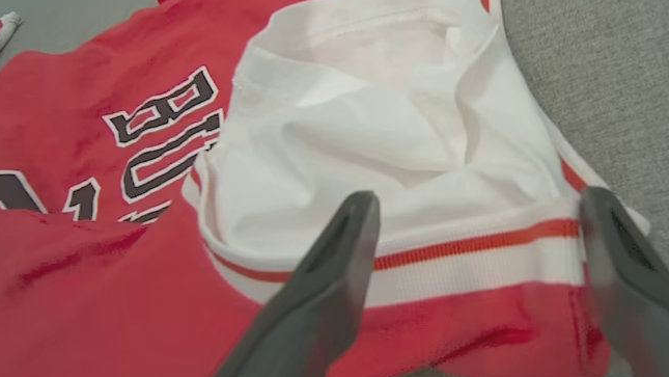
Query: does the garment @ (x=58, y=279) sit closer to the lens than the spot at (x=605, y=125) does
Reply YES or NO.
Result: NO.
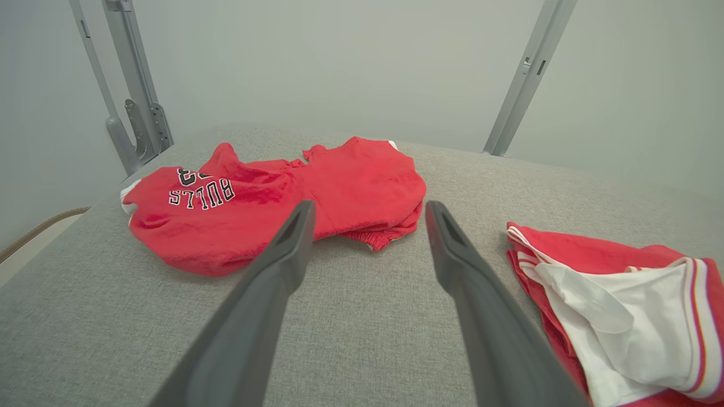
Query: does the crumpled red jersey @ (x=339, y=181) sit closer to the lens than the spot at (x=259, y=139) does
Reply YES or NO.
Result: YES.
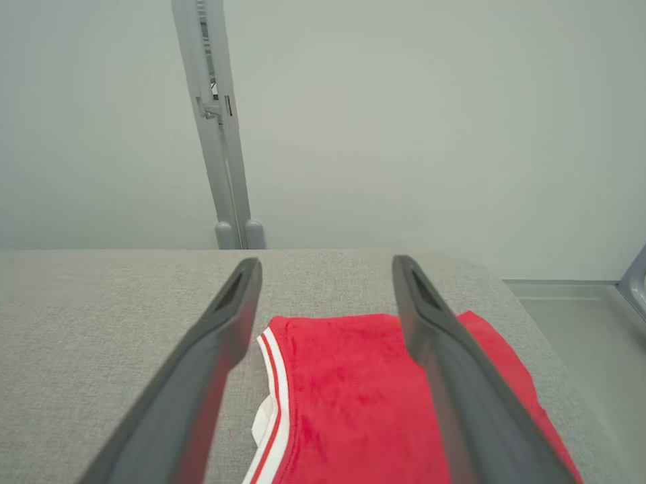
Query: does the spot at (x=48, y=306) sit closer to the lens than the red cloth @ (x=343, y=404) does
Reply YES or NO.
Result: NO.
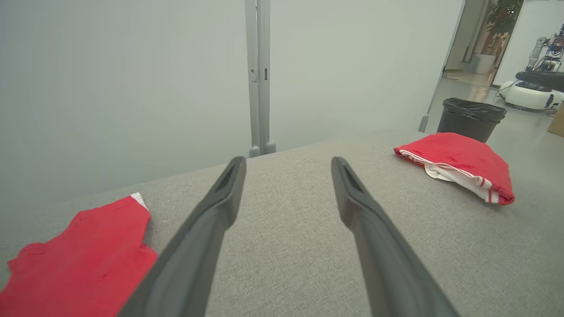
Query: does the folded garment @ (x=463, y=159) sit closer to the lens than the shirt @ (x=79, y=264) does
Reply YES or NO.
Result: NO.
